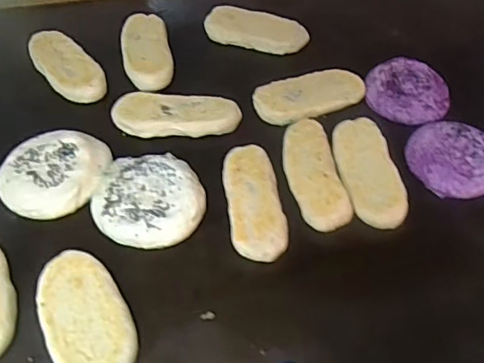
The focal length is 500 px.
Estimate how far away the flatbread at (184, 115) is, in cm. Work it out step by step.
Edges: (110, 113), (240, 120)
Physical span: about 17.0 cm
Span in pixels = sqrt((240 - 110)^2 + (120 - 113)^2) = 130 px
Distance from the camera = focal length * physical span / span in pixels = 500 * 17.0 / 130 = 65.4 cm
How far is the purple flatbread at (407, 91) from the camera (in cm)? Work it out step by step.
Edges: (365, 94), (449, 94)
Physical span: about 11.7 cm
Span in pixels = 449 - 365 = 84 px
Distance from the camera = focal length * physical span / span in pixels = 500 * 11.7 / 84 = 69.6 cm
